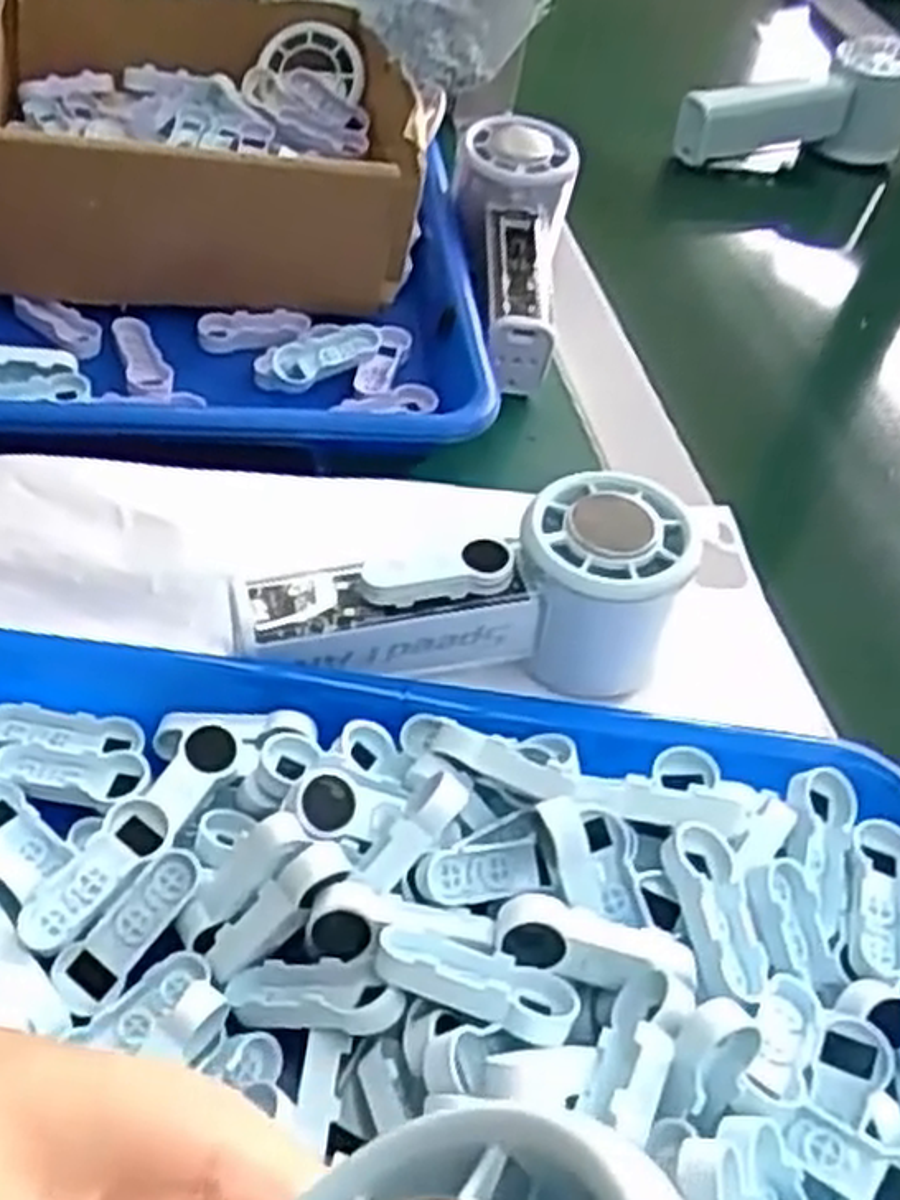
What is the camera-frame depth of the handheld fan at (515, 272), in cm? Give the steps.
Opposite edges: (541, 119), (503, 394)
Actual size across the line of sight ≈ 13.1 cm
Size in pixels = √((541 - 503)² + (394 - 119)²) = 278 px
Focal length ≈ 1200 px
Depth = focal length × actual size / size in pixels = 1200 × 13.1 / 278 = 56.5 cm
